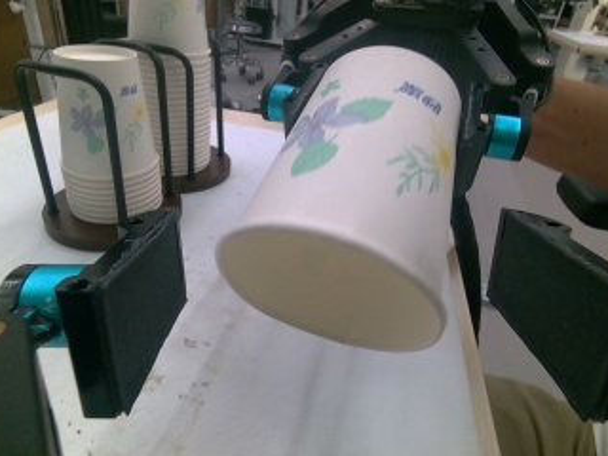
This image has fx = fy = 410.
The depth offset of the spot at pixel (x=282, y=101) relative to the cup at (x=354, y=190) is 0.068 metres.
The depth offset of the spot at pixel (x=73, y=141) relative to the spot at pixel (x=542, y=268) is 0.203 metres.
The depth offset of the spot at pixel (x=339, y=407) relative to the spot at pixel (x=331, y=160) is 0.117 metres.
The depth offset of the spot at pixel (x=293, y=133) relative to the spot at pixel (x=322, y=247) is 0.030 metres.
The cup at (x=354, y=190) and the spot at pixel (x=331, y=160) sit about 0.011 metres from each other.
Between the spot at pixel (x=339, y=407) and the spot at pixel (x=322, y=247), the distance is 0.157 metres.
